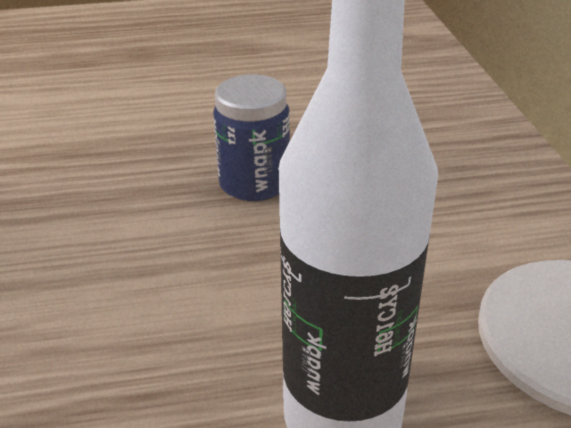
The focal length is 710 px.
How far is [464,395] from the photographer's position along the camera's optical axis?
46.1 centimetres

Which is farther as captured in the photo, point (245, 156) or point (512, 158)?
point (512, 158)

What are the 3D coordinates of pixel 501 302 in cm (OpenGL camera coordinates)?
(15.6, -6.4, -50.9)

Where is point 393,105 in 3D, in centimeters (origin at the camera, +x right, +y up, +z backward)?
(4.6, 4.6, -30.2)

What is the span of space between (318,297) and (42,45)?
0.70 m

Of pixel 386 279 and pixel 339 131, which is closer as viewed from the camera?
pixel 339 131

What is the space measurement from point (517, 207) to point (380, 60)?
376mm

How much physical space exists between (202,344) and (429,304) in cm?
17.1

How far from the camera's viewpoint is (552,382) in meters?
0.45

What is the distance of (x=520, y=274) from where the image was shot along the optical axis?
53.3 cm

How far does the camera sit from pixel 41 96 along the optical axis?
79.8cm

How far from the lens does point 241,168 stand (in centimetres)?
60.6

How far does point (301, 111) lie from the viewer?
2.505ft

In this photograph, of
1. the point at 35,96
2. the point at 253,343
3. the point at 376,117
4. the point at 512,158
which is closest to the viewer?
the point at 376,117

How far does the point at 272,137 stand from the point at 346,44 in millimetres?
306

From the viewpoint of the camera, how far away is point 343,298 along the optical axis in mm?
341

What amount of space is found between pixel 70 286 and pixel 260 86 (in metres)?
0.23

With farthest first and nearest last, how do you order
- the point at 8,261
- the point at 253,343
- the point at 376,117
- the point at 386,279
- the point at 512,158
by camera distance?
1. the point at 512,158
2. the point at 8,261
3. the point at 253,343
4. the point at 386,279
5. the point at 376,117

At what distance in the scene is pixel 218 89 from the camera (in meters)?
0.60

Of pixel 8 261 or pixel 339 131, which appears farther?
pixel 8 261

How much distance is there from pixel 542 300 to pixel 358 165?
270 millimetres

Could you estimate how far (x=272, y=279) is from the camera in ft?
1.81

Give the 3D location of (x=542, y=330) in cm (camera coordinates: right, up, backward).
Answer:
(17.7, -8.0, -48.7)
